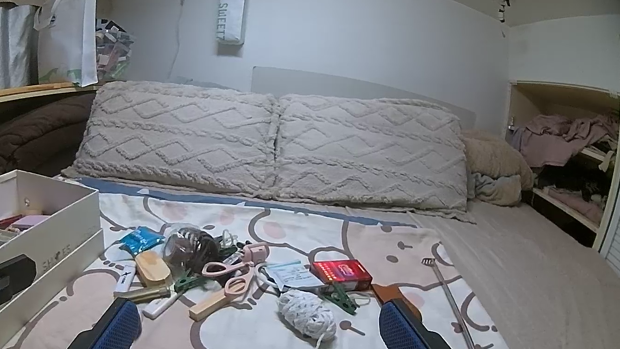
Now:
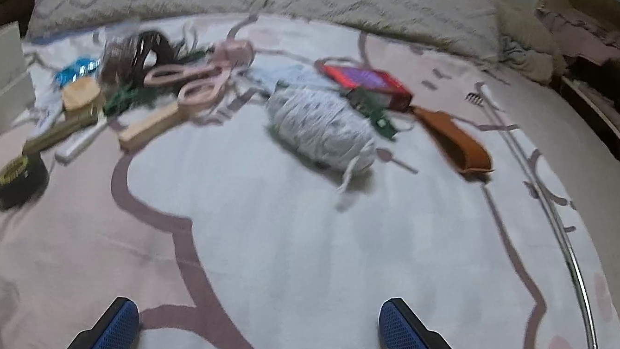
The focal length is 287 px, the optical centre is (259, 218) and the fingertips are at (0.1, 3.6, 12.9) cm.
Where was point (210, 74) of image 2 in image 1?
[242, 270]
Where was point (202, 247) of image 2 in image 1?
out of view
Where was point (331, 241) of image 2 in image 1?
out of view
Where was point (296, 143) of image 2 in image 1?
[293, 325]
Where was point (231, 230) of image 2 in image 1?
out of view
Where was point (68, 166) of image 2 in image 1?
[154, 321]
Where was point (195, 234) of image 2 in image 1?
out of view
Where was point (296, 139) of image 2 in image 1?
[293, 323]
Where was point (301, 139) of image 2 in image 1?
[296, 323]
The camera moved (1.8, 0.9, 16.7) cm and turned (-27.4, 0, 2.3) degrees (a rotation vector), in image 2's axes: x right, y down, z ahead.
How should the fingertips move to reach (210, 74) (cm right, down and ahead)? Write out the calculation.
Match in image 1: (242, 270)
Lens distortion: too large to triangulate
Estimated depth ≈ 23.9 cm
Right of the camera ≈ -4.6 cm
Down from the camera ≈ -13.3 cm
Offset = (right, down, depth) − fingertips = (-4.6, -13.3, 23.9) − (0.1, 3.6, 12.9) = (-4.7, -16.9, 11.0) cm
Between the fingers? no
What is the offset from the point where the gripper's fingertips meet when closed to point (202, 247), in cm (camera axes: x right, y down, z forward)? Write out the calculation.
Match in image 1: out of view, so can't triangulate
Estimated depth ≈ 13.8 cm
Right of the camera = (x − centre x) × depth / focal length = (202 − 259) × 13.8 / 287 = -2.7 cm
Down from the camera = (y − centre y) × depth / focal length = (247 − 218) × 13.8 / 287 = 1.4 cm
Offset = (right, down, depth) − fingertips = (-2.7, 1.4, 13.8) − (0.1, 3.6, 12.9) = (-2.8, -2.2, 0.9) cm
Between the fingers? no
